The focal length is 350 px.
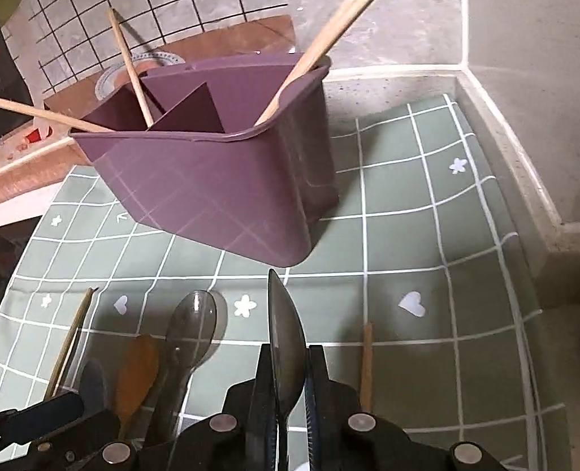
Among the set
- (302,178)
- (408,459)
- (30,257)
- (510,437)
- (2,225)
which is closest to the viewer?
(408,459)

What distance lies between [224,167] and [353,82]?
0.590ft

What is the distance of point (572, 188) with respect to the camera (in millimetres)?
123

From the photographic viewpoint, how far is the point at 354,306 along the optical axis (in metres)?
0.19

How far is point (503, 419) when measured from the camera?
0.413 ft

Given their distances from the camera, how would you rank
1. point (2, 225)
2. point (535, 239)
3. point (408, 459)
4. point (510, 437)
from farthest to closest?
point (2, 225)
point (535, 239)
point (510, 437)
point (408, 459)

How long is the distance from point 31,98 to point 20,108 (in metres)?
0.17

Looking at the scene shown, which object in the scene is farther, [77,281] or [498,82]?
[77,281]

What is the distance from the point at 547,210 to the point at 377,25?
0.674 ft

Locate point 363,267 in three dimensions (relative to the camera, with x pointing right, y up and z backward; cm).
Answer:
(4.5, -1.9, -21.0)

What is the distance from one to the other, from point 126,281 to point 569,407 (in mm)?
307

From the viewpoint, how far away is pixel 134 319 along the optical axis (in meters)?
0.22

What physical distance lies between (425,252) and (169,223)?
185 millimetres

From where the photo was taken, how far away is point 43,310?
248mm

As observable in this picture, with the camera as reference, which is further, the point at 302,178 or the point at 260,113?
the point at 260,113

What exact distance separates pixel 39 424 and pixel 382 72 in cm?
36.7

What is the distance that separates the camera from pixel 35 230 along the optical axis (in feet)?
1.04

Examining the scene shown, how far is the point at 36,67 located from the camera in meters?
0.29

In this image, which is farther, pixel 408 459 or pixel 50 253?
pixel 50 253

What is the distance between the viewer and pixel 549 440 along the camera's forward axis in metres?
0.10

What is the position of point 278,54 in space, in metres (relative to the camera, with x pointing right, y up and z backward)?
(-0.007, 0.117, -0.203)

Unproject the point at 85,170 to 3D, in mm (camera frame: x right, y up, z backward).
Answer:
(-254, 86, -377)

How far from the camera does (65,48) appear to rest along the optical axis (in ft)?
0.91
